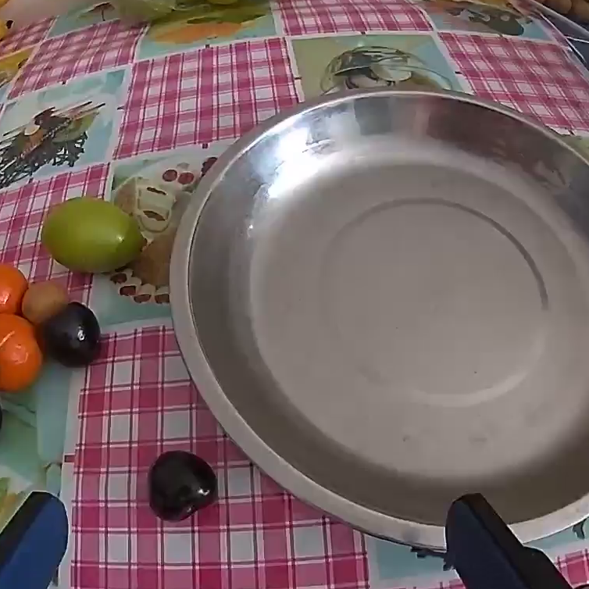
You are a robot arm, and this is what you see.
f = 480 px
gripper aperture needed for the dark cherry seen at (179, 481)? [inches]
Just about 1.1 inches.
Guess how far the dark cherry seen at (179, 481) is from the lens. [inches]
I'd say 7.0 inches.
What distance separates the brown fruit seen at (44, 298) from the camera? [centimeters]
Depth: 22.1 centimeters.
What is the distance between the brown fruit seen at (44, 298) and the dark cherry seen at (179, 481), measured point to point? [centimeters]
About 11.7 centimeters, straight-line.
